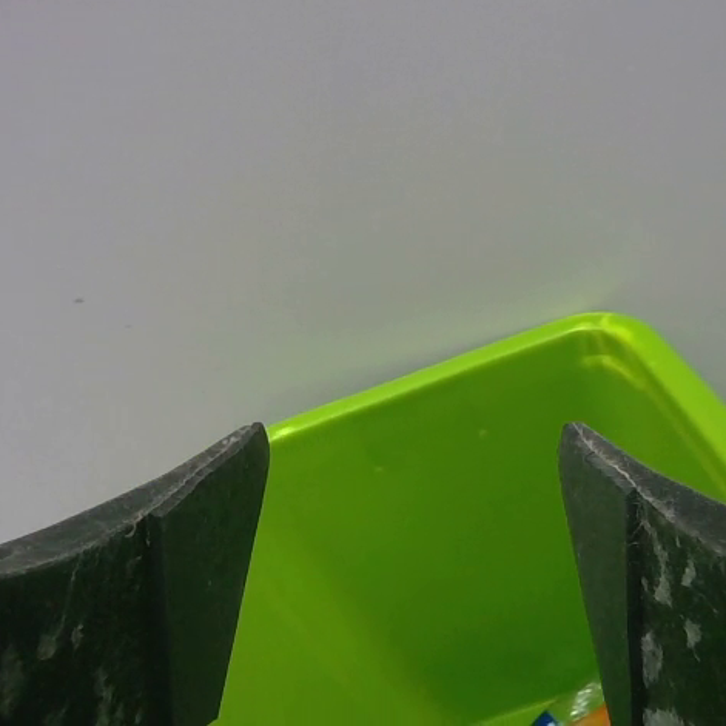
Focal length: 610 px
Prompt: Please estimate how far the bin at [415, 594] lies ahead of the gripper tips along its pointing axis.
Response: about 7.6 cm

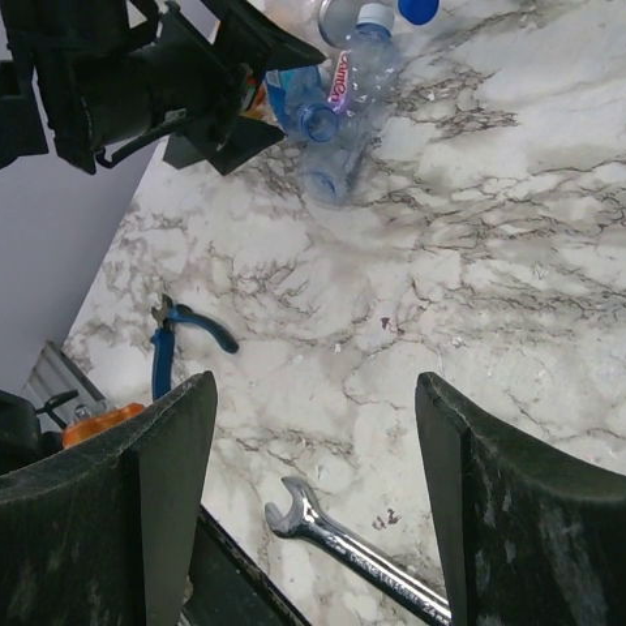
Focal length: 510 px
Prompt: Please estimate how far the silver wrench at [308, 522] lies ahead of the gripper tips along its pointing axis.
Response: about 4.1 cm

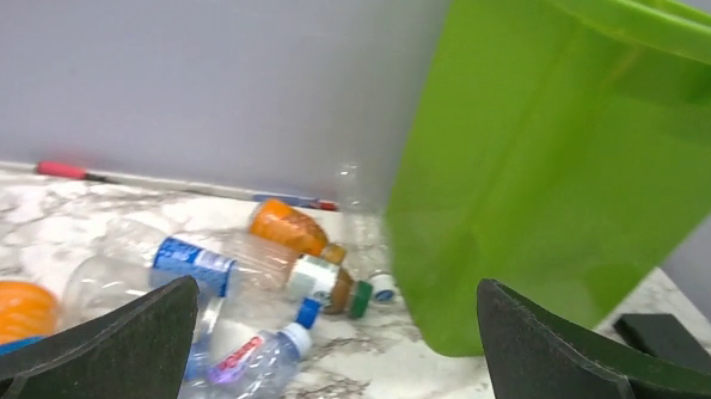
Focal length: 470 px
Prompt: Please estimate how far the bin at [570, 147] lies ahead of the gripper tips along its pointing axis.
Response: about 19.6 cm

